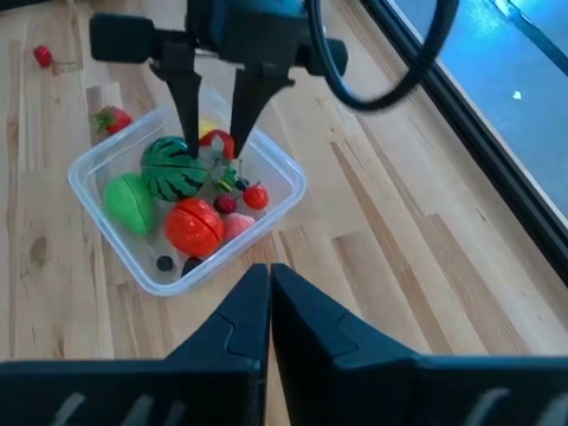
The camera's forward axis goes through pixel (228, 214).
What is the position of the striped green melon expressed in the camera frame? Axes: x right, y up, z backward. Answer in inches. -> (-2.2, 1.5, -14.3)
